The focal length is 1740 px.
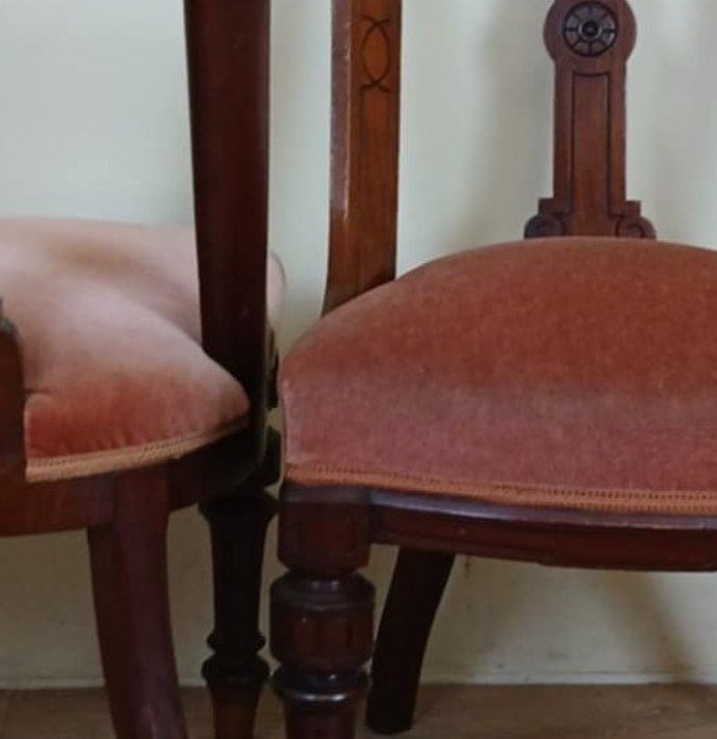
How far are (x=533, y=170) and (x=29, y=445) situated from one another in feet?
2.48

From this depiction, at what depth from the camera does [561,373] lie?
43.7 inches

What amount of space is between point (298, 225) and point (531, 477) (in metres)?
0.62

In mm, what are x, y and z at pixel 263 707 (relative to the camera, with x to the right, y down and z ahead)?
(-93, 331, 1707)

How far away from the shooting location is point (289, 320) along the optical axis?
1694 mm

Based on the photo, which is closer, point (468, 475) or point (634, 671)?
point (468, 475)

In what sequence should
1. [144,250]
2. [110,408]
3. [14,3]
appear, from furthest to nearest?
[14,3] > [144,250] > [110,408]

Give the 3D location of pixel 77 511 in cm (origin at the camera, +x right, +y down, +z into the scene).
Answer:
(-18, 9, 109)

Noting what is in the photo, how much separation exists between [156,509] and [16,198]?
0.62 meters

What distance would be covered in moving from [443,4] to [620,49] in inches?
8.7

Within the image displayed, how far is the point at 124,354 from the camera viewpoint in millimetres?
1097

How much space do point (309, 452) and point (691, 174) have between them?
683 mm

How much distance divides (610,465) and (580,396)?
0.16 ft

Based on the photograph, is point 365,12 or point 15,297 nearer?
point 15,297

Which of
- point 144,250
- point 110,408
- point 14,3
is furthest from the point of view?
point 14,3

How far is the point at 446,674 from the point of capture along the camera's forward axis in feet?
5.84

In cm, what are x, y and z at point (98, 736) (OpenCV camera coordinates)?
(-25, 35, 163)

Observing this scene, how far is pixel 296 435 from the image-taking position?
1.14 m

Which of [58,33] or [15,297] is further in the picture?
[58,33]

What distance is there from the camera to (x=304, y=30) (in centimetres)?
162

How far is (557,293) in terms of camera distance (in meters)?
1.17

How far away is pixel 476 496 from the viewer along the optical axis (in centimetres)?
113

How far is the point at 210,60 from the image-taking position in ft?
3.41
